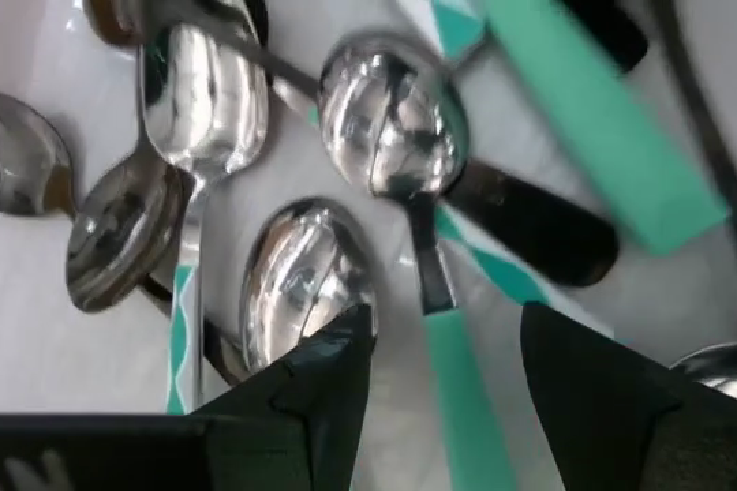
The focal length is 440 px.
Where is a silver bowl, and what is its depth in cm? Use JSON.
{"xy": [307, 278], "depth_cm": 11.9}
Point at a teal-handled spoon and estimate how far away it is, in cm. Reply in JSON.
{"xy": [457, 375], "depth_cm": 10.9}
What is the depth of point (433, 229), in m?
0.11
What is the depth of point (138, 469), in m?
0.04
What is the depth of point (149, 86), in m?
0.13
